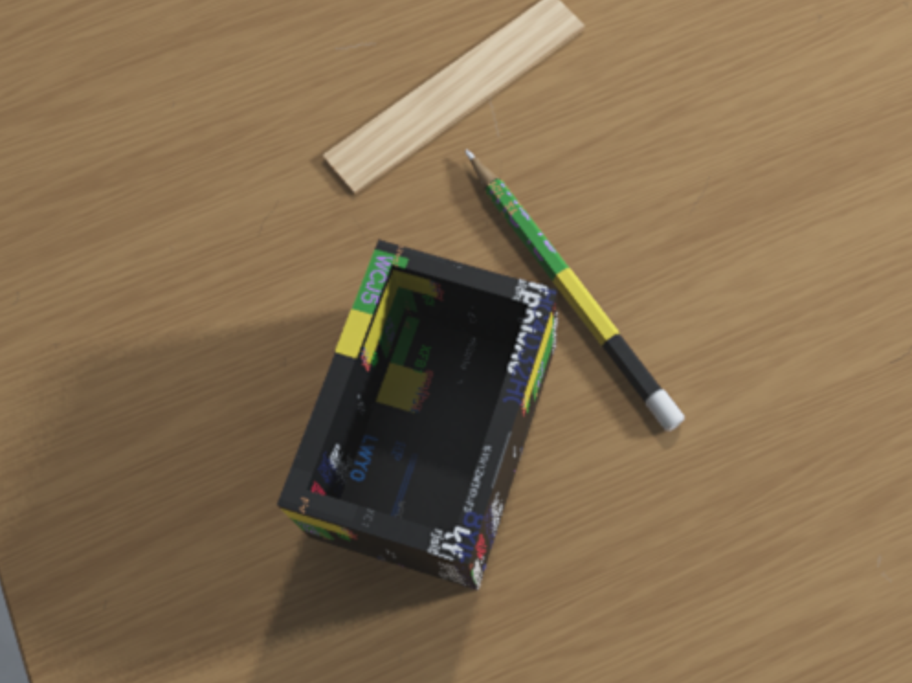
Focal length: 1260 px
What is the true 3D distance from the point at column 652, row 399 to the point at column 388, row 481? 10.7 cm.
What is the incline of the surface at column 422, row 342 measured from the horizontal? 0 deg.
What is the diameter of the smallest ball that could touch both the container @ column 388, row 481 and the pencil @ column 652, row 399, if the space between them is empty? 1.4 cm.
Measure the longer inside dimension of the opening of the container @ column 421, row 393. 8.5 cm.
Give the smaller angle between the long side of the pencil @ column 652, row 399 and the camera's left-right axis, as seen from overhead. 56 deg.
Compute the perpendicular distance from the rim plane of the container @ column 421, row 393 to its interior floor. 5.5 cm.
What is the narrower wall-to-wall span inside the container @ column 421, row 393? 5.2 cm.
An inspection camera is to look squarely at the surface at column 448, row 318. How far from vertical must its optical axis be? 89 deg.
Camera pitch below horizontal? 71 deg.
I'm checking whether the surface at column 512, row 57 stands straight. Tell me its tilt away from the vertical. 90 deg.
